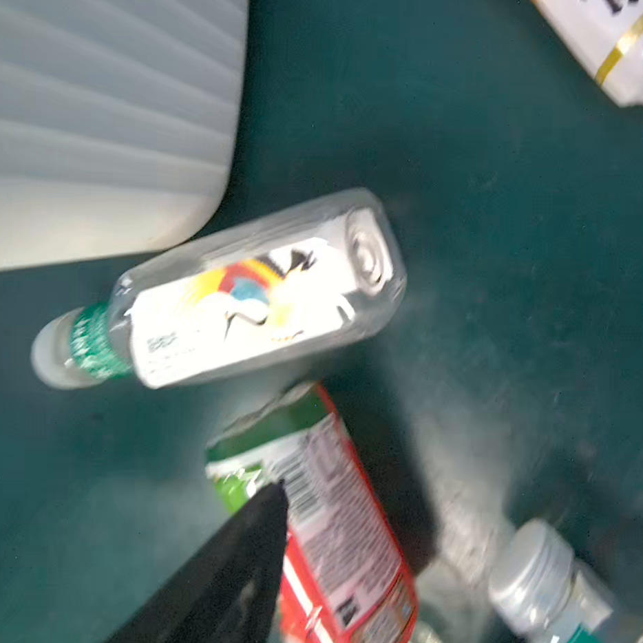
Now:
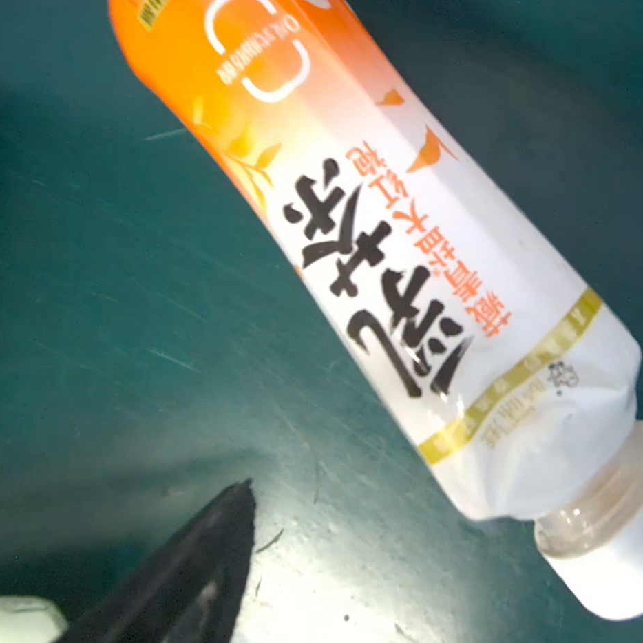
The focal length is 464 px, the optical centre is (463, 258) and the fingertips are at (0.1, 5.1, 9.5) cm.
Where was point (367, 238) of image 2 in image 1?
out of view
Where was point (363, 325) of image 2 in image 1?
out of view
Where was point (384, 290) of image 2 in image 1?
out of view
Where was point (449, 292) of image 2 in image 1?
out of view
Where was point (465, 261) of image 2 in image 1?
out of view
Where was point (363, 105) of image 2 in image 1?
out of view
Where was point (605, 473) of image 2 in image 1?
out of view
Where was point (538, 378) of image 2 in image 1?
out of view
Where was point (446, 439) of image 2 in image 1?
[633, 34]
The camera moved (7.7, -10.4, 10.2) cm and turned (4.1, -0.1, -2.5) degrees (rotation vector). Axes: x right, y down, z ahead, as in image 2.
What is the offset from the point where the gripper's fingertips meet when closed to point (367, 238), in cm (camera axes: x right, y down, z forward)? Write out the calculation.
Match in image 1: out of view, so can't triangulate
Depth by eye ≈ 10.0 cm
Right of the camera = (x − centre x) × depth ÷ focal length = (367 − 463) × 10.0 ÷ 464 = -2.1 cm
Down from the camera = (y − centre y) × depth ÷ focal length = (238 − 258) × 10.0 ÷ 464 = -0.4 cm
From the fingertips = (right, down, depth) − fingertips = (-2.1, -0.4, 10.0) − (0.1, 5.1, 9.5) = (-2.2, -5.5, 0.5) cm
Between the fingers? no
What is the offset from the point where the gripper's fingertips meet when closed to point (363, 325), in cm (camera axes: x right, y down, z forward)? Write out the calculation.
Match in image 1: out of view, so can't triangulate
Depth by eye ≈ 10.1 cm
Right of the camera ≈ -2.2 cm
Down from the camera ≈ 1.3 cm
From the fingertips = (right, down, depth) − fingertips = (-2.2, 1.3, 10.1) − (0.1, 5.1, 9.5) = (-2.3, -3.8, 0.6) cm
Between the fingers? no
